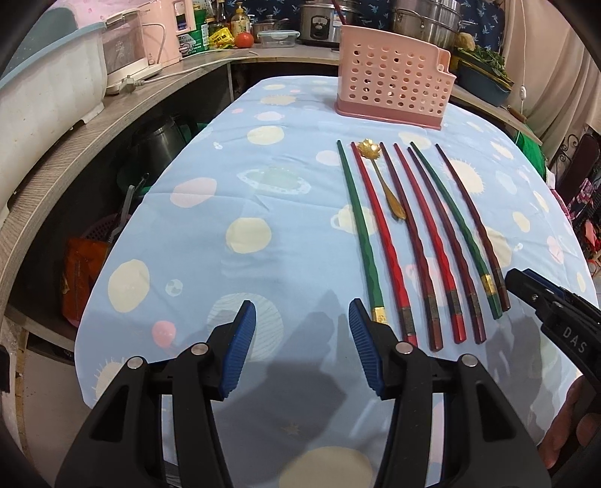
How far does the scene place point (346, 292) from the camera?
5.87 inches

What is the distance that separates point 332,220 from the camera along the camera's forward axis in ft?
0.61

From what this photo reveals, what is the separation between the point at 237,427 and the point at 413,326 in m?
0.13

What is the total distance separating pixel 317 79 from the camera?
0.44 meters

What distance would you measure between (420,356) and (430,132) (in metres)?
0.35

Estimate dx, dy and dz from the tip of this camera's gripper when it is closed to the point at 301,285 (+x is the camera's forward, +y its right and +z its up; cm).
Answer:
(2.1, 0.1, 0.7)

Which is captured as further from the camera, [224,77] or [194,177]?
[224,77]

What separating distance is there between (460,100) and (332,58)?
15.84 inches

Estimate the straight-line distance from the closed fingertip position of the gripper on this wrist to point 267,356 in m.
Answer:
0.04

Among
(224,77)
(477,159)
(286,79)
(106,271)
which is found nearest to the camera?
(106,271)

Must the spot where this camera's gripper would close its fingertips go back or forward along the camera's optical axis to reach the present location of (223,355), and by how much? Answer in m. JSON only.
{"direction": "back", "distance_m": 0.056}

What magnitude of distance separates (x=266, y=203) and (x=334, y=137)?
0.14 m

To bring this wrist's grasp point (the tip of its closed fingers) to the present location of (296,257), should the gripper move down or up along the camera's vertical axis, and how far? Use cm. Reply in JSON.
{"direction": "up", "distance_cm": 2.5}

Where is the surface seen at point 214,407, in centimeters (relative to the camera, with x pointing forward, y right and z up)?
(10.3, -5.1, -9.6)

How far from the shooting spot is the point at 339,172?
0.22 meters

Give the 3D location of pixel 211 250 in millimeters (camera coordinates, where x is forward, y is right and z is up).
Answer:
(167, -68, -5)

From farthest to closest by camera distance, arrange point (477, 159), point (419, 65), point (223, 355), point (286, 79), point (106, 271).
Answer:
point (286, 79), point (477, 159), point (419, 65), point (106, 271), point (223, 355)

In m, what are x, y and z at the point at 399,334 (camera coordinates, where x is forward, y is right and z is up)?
(0.131, 0.063, -0.059)

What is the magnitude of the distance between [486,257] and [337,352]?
167 millimetres

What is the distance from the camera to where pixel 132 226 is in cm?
18.1

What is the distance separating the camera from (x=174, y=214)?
188 mm

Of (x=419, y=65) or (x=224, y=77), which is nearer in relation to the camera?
(x=419, y=65)

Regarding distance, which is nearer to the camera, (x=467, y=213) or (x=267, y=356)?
(x=267, y=356)

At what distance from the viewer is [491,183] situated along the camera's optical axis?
0.23 m

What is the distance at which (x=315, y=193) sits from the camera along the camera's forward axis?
0.665ft

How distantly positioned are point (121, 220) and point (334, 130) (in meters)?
0.48

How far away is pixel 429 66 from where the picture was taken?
0.22m
